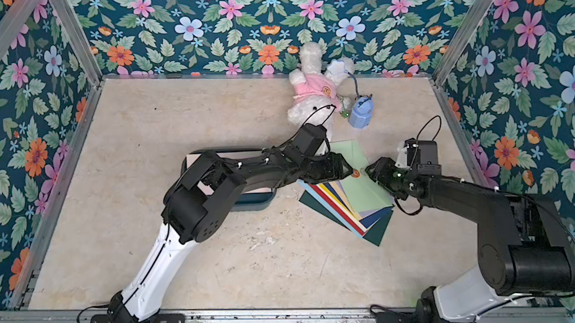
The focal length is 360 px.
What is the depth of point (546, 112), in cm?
83.3
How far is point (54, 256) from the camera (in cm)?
86.6
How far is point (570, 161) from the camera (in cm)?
77.4
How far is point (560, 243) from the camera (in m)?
0.47
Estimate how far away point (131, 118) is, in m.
1.12
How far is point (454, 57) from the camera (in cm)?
117.3
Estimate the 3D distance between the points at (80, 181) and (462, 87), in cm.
118.4
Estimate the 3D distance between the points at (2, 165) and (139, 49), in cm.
51.6
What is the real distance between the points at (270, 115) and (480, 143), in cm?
62.6
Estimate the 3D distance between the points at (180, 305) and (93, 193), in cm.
37.7
